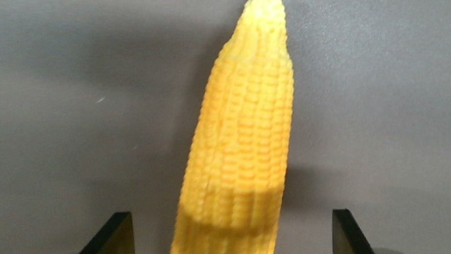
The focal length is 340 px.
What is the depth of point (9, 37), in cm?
17.1
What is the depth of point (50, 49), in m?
0.173
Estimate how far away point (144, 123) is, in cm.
18.0
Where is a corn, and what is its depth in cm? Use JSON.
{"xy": [229, 206], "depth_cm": 13.8}
